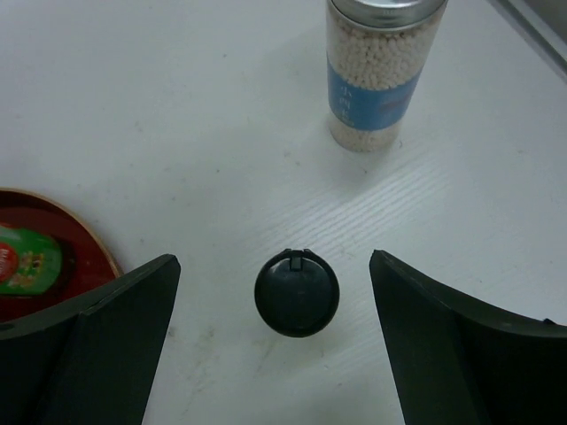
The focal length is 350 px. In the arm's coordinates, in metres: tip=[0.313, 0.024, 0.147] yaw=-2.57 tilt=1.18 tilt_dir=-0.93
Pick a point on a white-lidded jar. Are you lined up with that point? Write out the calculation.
White-lidded jar: at (378, 39)
Where the gripper would land if lowered straight down: (282, 268)
Gap right in the image: about 0.053 m
Gap up in the image: about 0.104 m
Image right, in the arm's axes = (cos(yaw), sin(yaw)) = (cos(-2.57), sin(-2.57)) = (-0.841, -0.541)
Image up, in the arm's axes = (-sin(yaw), cos(yaw)) = (0.541, -0.841)
Move = gap right * image right + gap up * image up = 0.053 * (-0.841, -0.541) + 0.104 * (0.541, -0.841) = (0.012, -0.116) m
Target = tip + move = (0.313, 0.024) + (0.012, -0.116) = (0.325, -0.092) m
Distance to move = sqrt(0.012^2 + (-0.116)^2) = 0.117 m
Lined up (within 0.02 m)? 0.117 >= 0.02, so no
